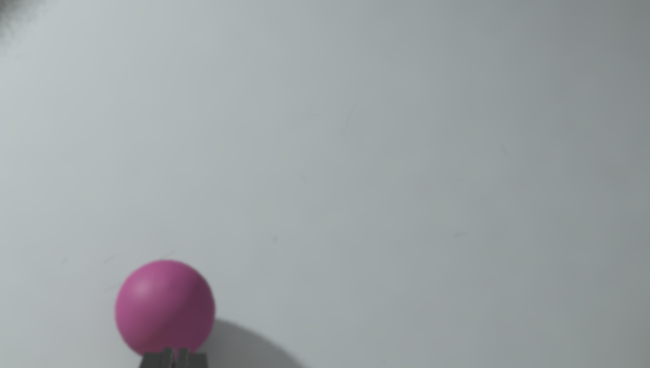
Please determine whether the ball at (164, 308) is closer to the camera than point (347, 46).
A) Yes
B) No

A)

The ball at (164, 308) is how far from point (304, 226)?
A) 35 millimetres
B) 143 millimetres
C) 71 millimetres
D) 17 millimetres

B)

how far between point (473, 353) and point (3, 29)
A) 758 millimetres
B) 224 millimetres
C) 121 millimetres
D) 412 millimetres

D)

